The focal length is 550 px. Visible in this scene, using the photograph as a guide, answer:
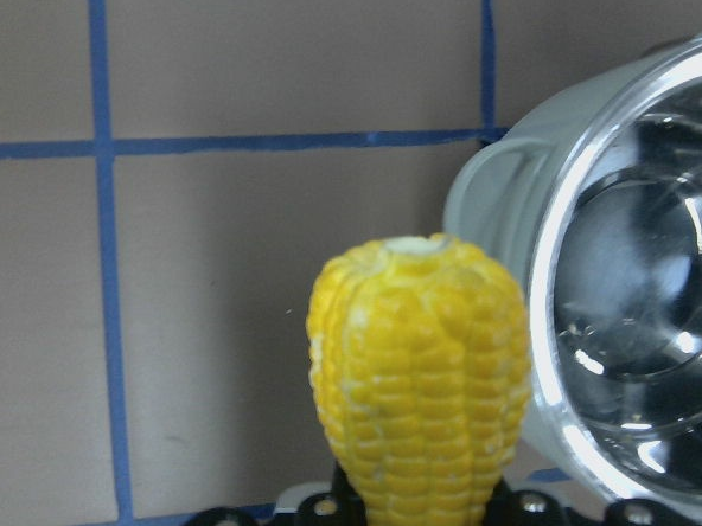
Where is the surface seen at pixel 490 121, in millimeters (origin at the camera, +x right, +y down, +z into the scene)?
(95, -96, 372)

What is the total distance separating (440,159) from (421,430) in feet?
0.919

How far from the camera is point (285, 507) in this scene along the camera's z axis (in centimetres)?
12.7

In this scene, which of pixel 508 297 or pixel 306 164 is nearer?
pixel 508 297

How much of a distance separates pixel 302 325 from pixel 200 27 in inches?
7.92

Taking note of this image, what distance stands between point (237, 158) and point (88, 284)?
12.5 cm

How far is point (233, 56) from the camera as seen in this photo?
35.1cm

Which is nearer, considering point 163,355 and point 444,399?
point 444,399

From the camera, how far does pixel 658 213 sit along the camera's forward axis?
0.348m

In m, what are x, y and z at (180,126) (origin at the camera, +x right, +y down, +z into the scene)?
(-0.108, -0.087, 0.352)

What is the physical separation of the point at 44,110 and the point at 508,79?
0.299m

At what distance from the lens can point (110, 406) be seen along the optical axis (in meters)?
0.362

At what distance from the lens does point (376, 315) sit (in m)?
0.113

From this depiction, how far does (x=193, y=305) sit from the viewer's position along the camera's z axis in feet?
1.191

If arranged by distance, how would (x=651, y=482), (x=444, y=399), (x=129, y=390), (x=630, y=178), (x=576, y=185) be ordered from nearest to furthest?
(x=444, y=399), (x=576, y=185), (x=651, y=482), (x=630, y=178), (x=129, y=390)

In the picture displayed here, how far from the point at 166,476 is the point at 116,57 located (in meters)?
0.272

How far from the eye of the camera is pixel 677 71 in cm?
24.7

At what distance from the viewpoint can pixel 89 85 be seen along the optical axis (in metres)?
0.343

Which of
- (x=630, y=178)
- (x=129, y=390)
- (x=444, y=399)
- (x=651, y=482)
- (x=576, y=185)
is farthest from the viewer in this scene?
(x=129, y=390)

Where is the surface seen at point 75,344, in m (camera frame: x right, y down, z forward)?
(-0.177, 0.052, 0.358)

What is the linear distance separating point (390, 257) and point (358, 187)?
0.818 ft

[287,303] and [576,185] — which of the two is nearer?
[576,185]

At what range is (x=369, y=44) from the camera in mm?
360
